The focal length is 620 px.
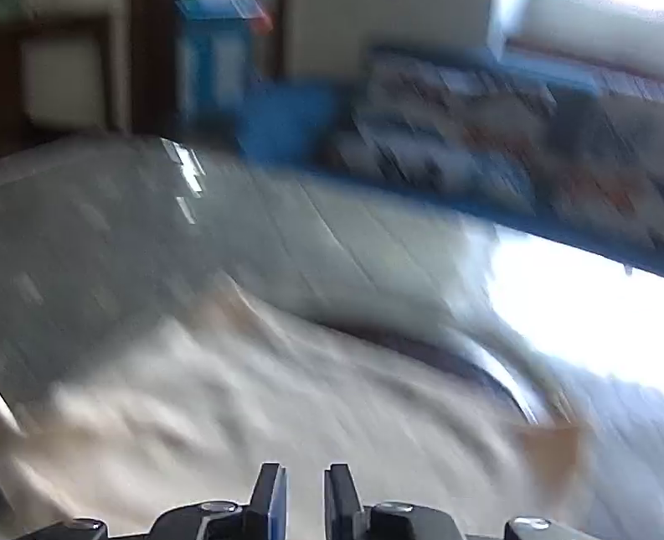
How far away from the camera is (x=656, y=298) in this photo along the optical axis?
21.79 inches

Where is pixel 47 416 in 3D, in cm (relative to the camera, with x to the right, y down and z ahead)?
(-16.1, 8.0, 31.9)

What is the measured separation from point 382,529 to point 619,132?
1.842m

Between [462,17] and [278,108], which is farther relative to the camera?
[462,17]

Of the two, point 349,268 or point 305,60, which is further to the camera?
point 305,60

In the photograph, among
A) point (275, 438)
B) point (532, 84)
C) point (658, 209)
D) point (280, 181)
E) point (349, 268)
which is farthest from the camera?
point (532, 84)

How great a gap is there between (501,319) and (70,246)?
396 millimetres

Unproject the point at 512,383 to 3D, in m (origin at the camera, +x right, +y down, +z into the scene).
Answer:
(0.126, 0.077, 0.418)

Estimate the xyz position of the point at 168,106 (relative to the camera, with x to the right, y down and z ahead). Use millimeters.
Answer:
(-794, -815, 2933)

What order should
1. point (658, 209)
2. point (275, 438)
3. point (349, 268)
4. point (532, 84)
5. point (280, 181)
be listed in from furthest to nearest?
point (532, 84) > point (658, 209) > point (280, 181) > point (349, 268) > point (275, 438)

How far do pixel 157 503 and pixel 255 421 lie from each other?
3.35 inches

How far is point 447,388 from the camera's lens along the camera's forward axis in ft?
1.334

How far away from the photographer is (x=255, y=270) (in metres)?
0.535

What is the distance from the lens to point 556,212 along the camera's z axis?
68.55 inches

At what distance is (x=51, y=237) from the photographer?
0.571m

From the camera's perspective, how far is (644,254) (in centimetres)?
154.8

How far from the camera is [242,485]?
1.026ft

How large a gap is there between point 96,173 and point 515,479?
0.624 m

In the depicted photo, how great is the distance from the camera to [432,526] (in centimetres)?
8.9

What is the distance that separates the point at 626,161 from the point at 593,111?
7.08 inches

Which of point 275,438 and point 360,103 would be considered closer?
point 275,438

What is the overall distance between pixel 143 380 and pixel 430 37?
195.9cm

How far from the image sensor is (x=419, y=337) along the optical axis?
0.462 metres
